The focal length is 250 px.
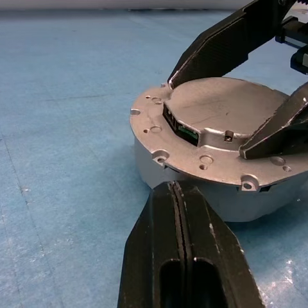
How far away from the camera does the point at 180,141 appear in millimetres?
109

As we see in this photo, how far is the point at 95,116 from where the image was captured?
190 mm

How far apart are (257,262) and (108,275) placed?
0.06 metres

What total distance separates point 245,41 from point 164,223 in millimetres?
121

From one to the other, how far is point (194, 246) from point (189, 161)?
0.137 feet

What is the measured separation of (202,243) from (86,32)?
39.5 centimetres

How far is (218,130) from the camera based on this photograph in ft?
0.34

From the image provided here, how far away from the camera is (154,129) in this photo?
0.12 meters

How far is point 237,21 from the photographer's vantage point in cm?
13.5

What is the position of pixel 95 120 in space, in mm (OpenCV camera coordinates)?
(-43, -25, 186)

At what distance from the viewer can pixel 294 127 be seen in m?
0.10

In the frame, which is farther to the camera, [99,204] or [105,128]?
[105,128]

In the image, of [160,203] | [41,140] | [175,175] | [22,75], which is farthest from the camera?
[22,75]

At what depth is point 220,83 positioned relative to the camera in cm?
13.3

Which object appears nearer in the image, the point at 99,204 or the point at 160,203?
the point at 160,203

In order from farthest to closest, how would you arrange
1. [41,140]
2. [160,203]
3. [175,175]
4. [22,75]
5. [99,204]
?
[22,75]
[41,140]
[99,204]
[175,175]
[160,203]

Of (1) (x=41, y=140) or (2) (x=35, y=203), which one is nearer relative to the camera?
(2) (x=35, y=203)

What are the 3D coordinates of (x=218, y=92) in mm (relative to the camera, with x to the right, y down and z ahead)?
(32, -31, 127)

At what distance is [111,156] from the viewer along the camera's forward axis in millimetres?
154

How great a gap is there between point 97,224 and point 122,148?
5.9 cm

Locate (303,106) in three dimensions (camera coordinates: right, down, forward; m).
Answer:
(0.055, -0.017, 0.092)

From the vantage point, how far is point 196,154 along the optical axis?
102 millimetres

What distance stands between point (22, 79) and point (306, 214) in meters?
0.24
